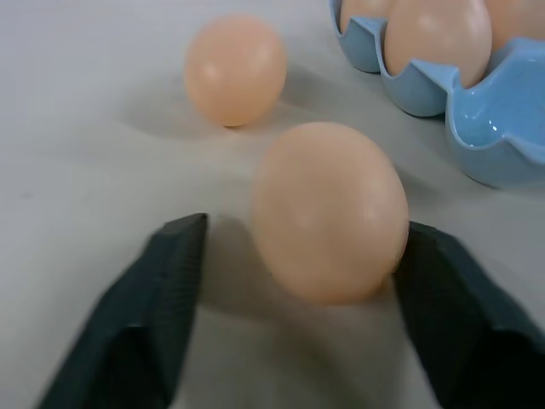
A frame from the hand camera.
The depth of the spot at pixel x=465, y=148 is 4 inches.
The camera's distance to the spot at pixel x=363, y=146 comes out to 3 inches.
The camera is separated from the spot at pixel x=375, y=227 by 3 inches.
